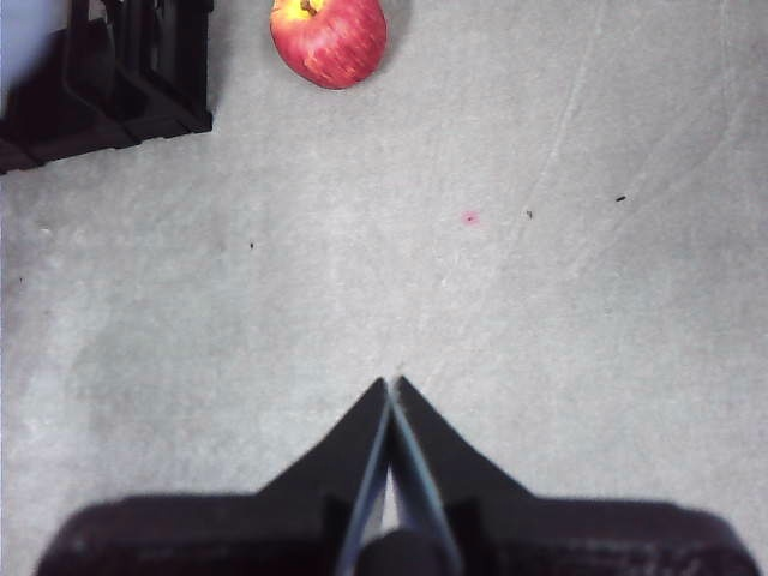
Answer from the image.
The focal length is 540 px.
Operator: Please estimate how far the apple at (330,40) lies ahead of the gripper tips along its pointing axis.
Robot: 26.1 cm
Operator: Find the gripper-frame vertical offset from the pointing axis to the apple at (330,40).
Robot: 9.3 cm up
